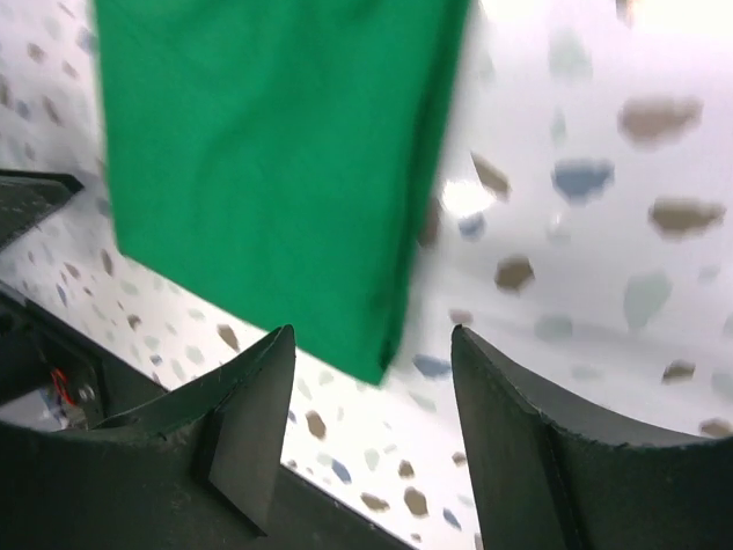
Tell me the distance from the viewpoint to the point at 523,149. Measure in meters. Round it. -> Approximately 0.16 m.
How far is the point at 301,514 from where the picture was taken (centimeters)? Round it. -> Around 30 cm.
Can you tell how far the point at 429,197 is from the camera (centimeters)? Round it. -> 18 cm, roughly.
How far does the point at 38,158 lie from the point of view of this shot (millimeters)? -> Depth: 344 mm.
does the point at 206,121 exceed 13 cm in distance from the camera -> Yes
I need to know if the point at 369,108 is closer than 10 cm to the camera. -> No
